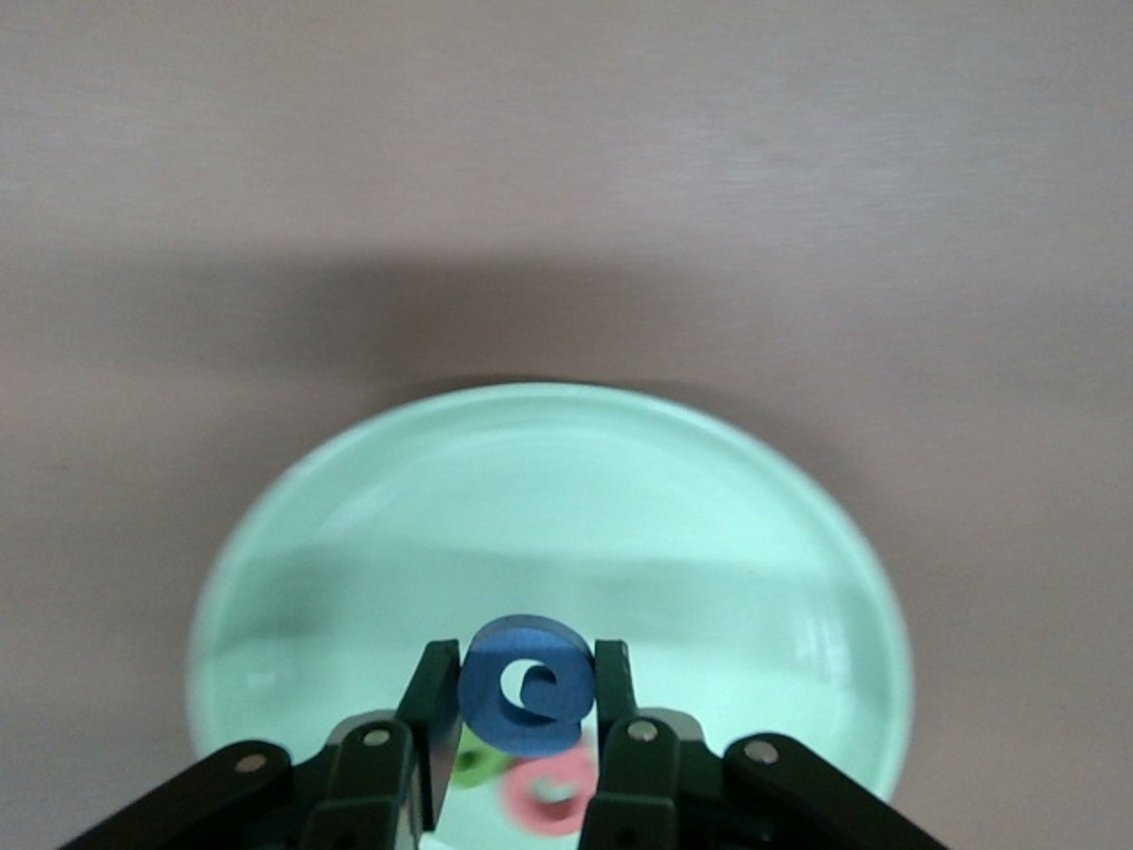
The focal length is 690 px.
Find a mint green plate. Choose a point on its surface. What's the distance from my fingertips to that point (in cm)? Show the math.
Where the fingertips would meet: at (525, 677), depth ≈ 16.4 cm
Mint green plate: at (611, 512), depth ≈ 19.7 cm
Forward = object depth - fingertip depth = 19.7 - 16.4 = 3.3 cm
Right of the fingertips ≈ 2.3 cm
Down from the fingertips ≈ -3.5 cm
Distance = sqrt(forward^2 + right^2 + down^2) = sqrt(3.3^2 + 2.3^2 + (-3.5)^2) = 5.3 cm
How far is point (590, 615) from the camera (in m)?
0.206
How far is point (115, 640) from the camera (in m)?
0.218
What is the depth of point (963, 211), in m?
0.177
